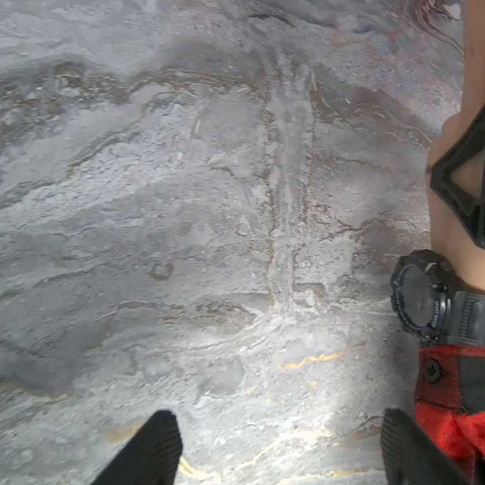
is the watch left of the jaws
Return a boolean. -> false
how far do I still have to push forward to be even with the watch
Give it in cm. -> 9.4 centimetres
